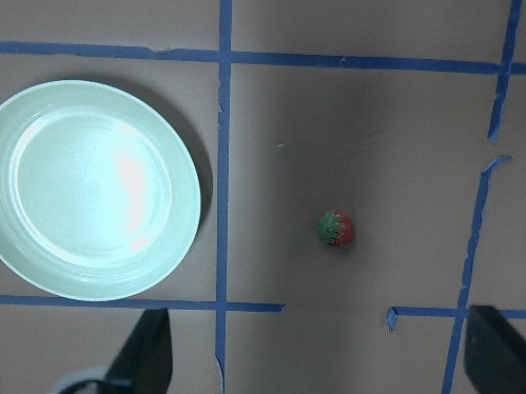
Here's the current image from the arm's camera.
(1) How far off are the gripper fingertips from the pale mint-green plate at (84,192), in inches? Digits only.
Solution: 13.4
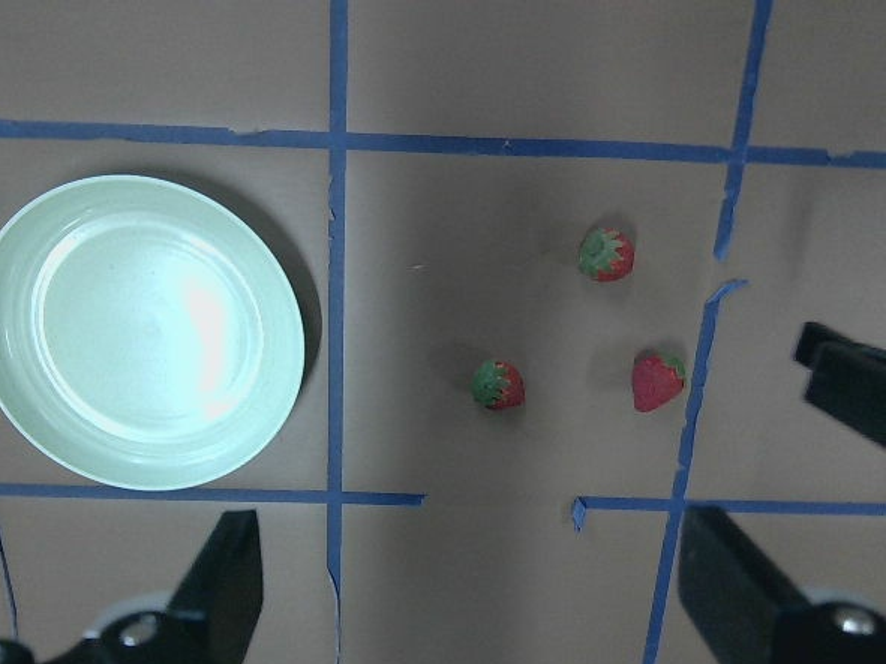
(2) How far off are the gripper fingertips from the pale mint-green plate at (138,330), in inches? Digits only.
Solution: 13.4
